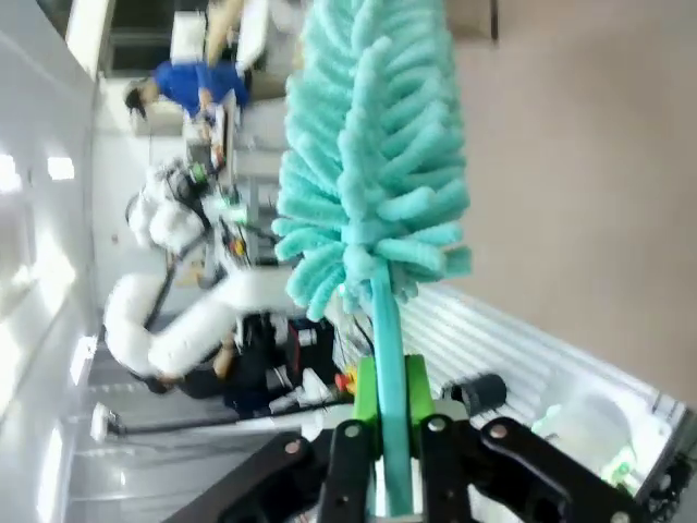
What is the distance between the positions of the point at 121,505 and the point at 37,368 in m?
1.437

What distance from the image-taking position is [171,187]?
103.0 centimetres

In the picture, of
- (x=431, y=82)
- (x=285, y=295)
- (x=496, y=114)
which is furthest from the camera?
(x=285, y=295)

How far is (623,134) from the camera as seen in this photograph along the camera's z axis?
1.041ft

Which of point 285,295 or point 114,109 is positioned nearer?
point 285,295

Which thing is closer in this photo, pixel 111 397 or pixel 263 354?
pixel 263 354

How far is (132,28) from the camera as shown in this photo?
13.618 ft

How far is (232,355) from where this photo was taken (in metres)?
2.766

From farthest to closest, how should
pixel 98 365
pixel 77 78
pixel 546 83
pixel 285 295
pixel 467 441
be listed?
pixel 98 365
pixel 77 78
pixel 285 295
pixel 546 83
pixel 467 441

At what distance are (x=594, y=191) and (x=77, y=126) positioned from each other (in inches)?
211.29

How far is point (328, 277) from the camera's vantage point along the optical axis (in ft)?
0.498

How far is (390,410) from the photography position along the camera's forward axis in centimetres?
11.6

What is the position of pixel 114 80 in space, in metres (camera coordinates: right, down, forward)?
(-3.076, -2.619, 4.358)

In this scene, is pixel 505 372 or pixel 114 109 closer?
pixel 505 372

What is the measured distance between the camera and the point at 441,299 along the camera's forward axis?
2.588 ft

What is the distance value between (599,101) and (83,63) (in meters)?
5.693

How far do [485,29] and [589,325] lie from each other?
1.376 feet

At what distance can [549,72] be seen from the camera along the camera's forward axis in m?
0.389

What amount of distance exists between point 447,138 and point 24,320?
3668mm

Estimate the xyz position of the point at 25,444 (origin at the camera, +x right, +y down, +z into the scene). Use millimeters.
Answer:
(-2468, 1348, 2175)

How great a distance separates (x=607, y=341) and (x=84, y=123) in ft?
18.715

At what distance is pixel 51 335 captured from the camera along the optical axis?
10.660 ft

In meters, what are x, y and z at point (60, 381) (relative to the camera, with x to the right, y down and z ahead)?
(-2.978, 1.169, 3.369)
